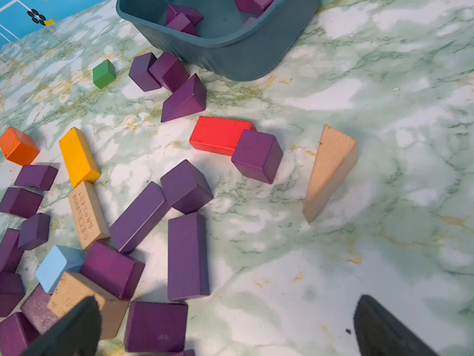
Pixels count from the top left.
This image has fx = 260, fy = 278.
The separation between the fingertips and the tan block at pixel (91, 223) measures 21.0cm.
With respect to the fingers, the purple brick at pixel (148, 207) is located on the left.
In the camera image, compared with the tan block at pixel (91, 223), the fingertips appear lower.
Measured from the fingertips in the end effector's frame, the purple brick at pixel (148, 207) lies 6.7cm to the left, 5.7cm down and 13.6cm forward.
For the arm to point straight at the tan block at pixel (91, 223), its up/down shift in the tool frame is 8.1cm down.
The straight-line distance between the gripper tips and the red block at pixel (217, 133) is 16.9cm.
